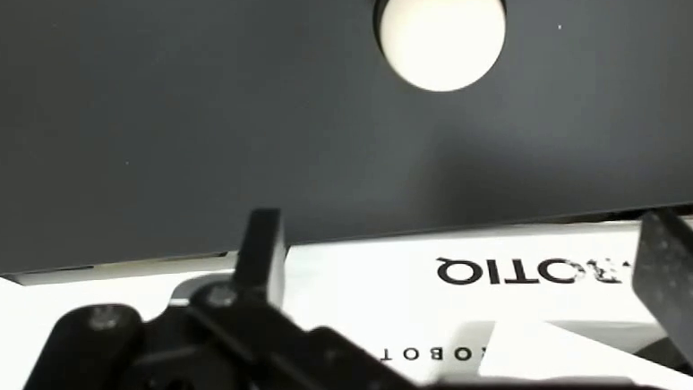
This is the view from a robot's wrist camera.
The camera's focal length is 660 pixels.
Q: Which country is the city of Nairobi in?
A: Nairobi is in Kenya.
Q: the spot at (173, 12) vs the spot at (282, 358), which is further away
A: spot at (173, 12)
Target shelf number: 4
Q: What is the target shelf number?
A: The target shelf number is 4.
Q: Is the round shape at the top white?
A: Yes, the round shape at the top is white.
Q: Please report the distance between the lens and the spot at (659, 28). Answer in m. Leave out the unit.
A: 0.383
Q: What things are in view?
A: A dark gray panel, a white round shape, a white surface with black lettering, and black gripper parts are in view.
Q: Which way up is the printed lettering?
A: The lettering is upside down.
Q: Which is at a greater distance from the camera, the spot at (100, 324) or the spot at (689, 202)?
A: spot at (689, 202)
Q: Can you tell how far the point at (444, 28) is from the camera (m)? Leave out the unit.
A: 0.270
